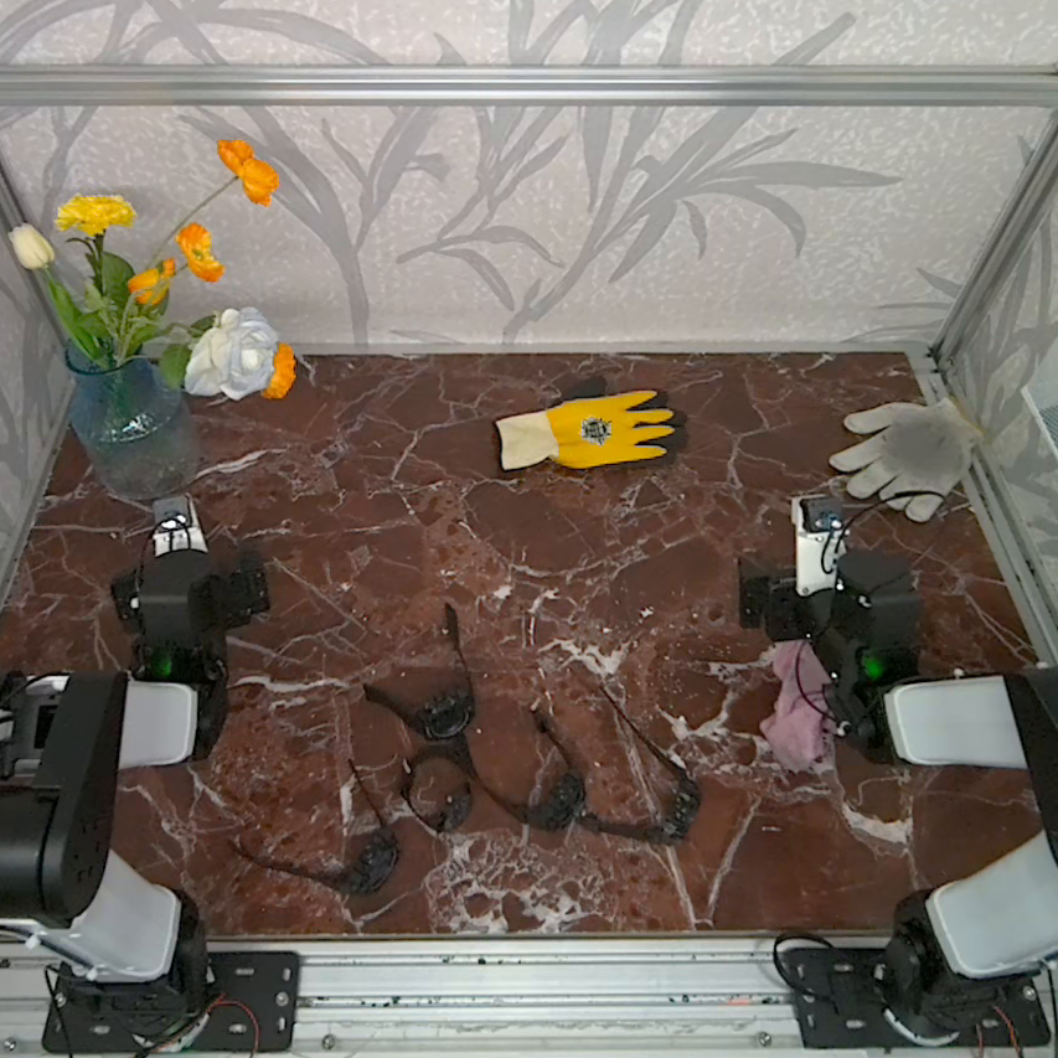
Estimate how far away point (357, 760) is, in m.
0.881
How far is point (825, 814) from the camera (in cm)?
85.1
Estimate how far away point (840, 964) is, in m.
0.764
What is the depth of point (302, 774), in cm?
87.6
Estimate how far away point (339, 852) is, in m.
0.830
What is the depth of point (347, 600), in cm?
99.5
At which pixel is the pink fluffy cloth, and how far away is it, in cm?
(799, 726), 84.8 cm
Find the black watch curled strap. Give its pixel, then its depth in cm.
(442, 786), 86.8 cm
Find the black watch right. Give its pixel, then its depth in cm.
(677, 826), 80.3 cm
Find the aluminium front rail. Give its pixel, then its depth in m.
(700, 1004), 0.761 m
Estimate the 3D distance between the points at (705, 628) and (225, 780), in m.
0.510
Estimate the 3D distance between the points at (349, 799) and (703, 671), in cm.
37.8
